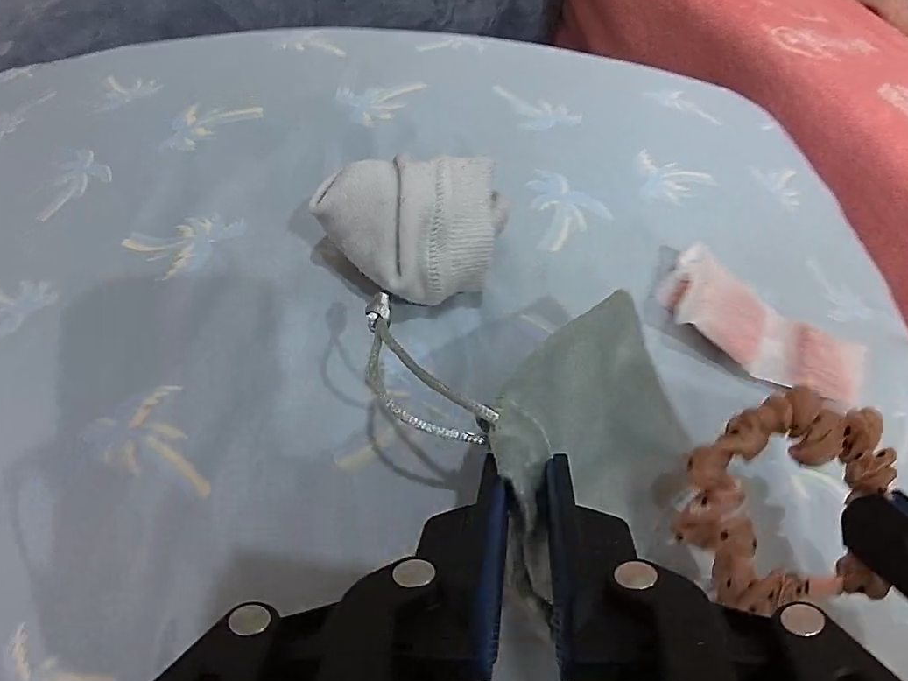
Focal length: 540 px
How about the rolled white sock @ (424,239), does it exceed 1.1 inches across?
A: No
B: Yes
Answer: B
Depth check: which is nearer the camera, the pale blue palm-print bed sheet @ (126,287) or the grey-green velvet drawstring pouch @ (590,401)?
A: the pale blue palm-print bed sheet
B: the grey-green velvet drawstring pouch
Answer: B
